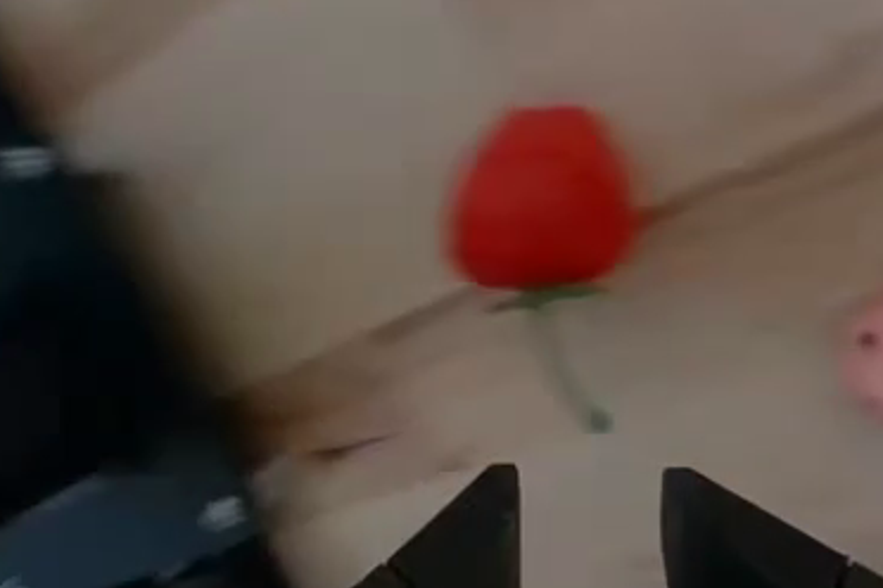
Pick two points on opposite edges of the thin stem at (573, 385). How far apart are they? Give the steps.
Real size ≈ 3.8 cm
Edges: (527, 306), (601, 433)
Size in the image = √((601 − 527)² + (433 − 306)²) = 147 px
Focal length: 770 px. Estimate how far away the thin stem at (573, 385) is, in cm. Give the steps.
Depth = focal length × real size / size in the image = 770 × 3.8 / 147 = 19.9 cm
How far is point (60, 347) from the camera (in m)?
0.21
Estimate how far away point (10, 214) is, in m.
0.20
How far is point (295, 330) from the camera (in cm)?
22.0
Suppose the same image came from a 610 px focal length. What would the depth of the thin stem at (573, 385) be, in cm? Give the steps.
Depth = focal length × real size / size in the image = 610 × 3.8 / 147 = 15.8 cm
